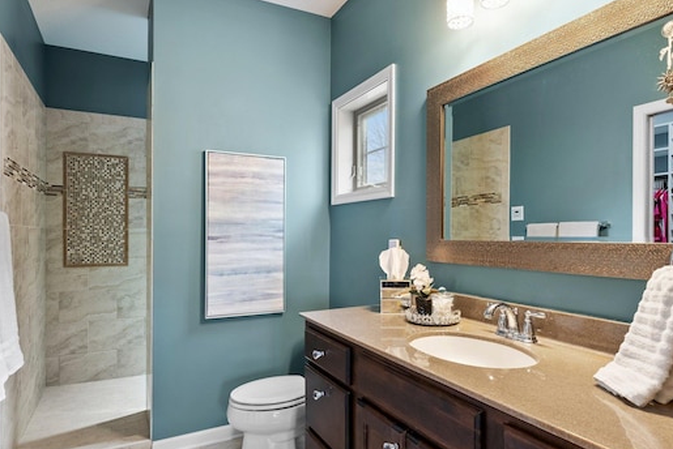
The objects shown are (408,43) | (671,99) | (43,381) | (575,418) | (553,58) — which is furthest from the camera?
(43,381)

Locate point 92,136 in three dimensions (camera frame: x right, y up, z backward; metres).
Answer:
(-2.02, 0.73, -3.43)

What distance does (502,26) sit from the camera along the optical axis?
1561 mm

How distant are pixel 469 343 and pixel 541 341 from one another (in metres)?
0.23

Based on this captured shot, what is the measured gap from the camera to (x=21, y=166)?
248 cm

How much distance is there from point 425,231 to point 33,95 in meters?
2.72

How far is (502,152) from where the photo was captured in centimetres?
158

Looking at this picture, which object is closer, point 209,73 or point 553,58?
point 553,58

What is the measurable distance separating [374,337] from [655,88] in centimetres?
110

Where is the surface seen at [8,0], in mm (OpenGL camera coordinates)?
(-1673, 1141, -2146)

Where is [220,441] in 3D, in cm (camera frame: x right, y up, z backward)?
(-70, -131, -243)

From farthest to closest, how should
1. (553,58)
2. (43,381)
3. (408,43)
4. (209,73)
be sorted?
1. (43,381)
2. (209,73)
3. (408,43)
4. (553,58)

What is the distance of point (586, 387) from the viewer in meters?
0.92

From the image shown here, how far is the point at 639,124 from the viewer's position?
113 cm

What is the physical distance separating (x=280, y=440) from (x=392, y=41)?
2.17 meters

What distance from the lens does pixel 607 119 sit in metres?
1.22

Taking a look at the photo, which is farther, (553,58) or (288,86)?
(288,86)

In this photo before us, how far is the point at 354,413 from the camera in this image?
4.73ft

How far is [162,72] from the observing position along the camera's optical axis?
2.36 meters

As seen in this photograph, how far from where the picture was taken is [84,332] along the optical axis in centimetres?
338

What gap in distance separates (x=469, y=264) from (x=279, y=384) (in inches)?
50.8

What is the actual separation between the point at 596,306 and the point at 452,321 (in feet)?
1.63

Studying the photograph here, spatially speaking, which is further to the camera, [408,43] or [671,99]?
[408,43]
